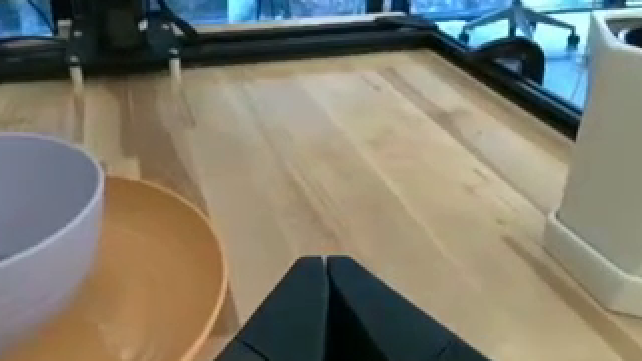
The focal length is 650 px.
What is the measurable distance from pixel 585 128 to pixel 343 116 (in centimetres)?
28.1

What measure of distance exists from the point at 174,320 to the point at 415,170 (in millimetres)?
245

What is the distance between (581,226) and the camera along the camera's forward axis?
389mm

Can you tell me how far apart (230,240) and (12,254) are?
0.133 m

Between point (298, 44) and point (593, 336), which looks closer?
point (593, 336)

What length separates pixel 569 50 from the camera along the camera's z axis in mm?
3773

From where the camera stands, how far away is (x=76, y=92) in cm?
65.8

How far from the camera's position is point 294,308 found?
0.277ft

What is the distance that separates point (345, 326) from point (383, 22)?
804mm

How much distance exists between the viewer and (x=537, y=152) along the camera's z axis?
0.556m

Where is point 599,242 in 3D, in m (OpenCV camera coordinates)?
(0.155, 0.035, 0.378)

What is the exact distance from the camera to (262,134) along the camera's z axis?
0.574m

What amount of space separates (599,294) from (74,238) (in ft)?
0.939

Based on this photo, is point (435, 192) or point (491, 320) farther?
point (435, 192)

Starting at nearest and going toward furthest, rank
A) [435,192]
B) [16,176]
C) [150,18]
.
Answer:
1. [16,176]
2. [435,192]
3. [150,18]

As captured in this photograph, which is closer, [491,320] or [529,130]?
[491,320]

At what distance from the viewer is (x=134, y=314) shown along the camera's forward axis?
0.352 metres

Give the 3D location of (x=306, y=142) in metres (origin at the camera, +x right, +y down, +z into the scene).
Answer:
(-0.014, -0.033, 0.559)

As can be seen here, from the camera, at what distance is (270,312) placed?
8.3 cm

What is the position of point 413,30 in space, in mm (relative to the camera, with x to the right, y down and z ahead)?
(116, -191, 834)

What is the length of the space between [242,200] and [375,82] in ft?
0.946

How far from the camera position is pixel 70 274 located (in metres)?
0.289

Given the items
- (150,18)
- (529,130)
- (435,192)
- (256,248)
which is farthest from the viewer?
(150,18)
